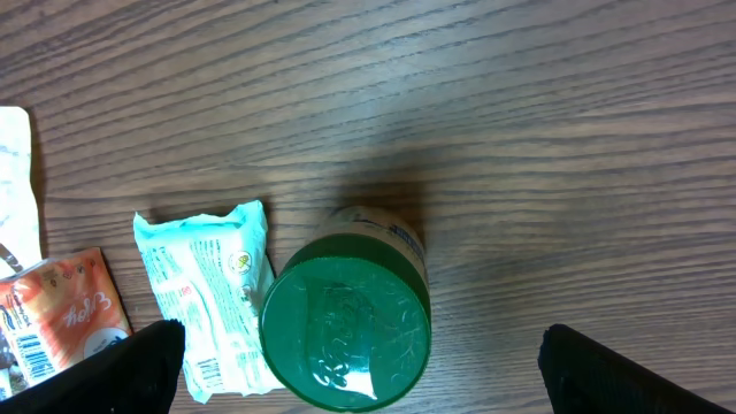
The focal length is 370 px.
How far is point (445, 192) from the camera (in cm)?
20.5
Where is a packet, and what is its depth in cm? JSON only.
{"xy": [202, 251], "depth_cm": 19.9}
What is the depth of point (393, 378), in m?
0.135
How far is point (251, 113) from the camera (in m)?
0.208
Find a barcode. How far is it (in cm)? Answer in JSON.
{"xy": [208, 366], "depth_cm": 22.6}
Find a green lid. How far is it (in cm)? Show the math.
Pixel: (346, 334)
Edges: (261, 323), (429, 323)
Size in the image = 429 − 261 = 168 px
Actual size ≈ 6.2 cm
Depth = focal length × actual size ÷ size in the image = 370 × 6.2 ÷ 168 = 13.7 cm
